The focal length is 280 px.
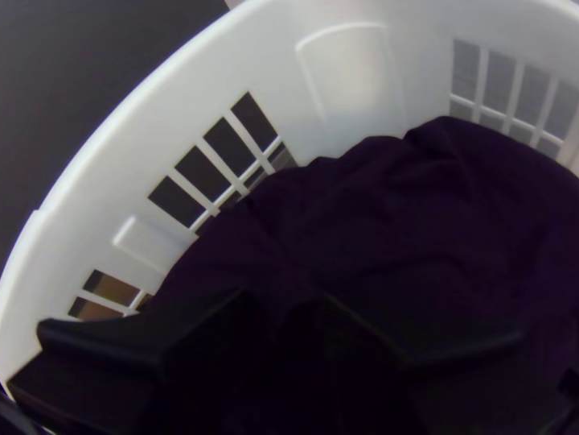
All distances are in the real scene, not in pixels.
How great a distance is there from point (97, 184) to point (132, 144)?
2.5cm

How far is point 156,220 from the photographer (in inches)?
5.37

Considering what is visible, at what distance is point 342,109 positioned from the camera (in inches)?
6.87

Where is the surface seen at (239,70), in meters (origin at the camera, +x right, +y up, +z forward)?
(-0.026, 0.079, 0.133)

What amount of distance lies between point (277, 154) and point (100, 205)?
0.353 ft

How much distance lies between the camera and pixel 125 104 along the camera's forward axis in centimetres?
11.0

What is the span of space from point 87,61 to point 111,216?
0.591 meters

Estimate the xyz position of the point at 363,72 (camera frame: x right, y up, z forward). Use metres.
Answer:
(0.048, 0.093, 0.156)

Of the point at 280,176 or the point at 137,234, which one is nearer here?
the point at 137,234

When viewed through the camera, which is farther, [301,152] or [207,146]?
[301,152]

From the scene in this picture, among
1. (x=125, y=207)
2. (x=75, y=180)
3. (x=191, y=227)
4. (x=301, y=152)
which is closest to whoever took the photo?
(x=75, y=180)

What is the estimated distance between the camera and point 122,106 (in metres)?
0.110

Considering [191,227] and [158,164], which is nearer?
[158,164]

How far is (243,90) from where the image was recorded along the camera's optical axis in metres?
0.140

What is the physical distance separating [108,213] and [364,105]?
16.6 centimetres

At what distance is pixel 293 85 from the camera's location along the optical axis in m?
0.158

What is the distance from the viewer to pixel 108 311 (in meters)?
0.133

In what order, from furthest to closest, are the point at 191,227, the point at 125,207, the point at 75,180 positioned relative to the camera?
the point at 191,227
the point at 125,207
the point at 75,180

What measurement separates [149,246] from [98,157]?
0.188ft

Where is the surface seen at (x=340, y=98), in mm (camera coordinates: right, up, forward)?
(34, 79, 170)

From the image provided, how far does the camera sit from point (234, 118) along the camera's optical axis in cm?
14.3

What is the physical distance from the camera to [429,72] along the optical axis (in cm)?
13.4

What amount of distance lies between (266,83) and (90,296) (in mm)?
158
